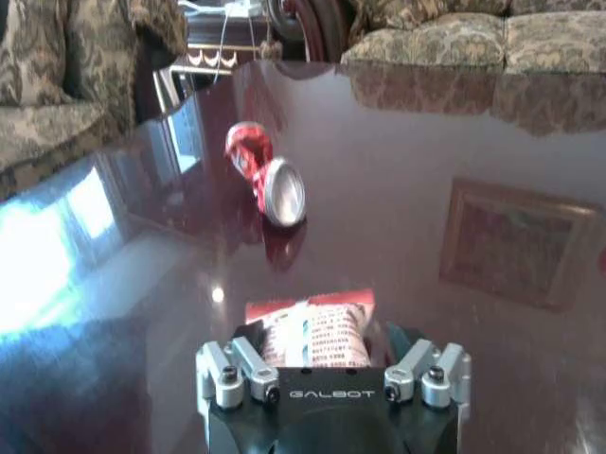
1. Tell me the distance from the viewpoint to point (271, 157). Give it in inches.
approx. 14.0in
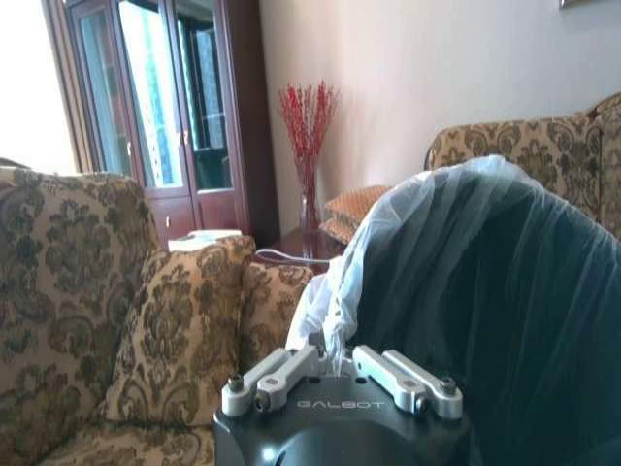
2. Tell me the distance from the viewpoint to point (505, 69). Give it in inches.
approx. 69.3in
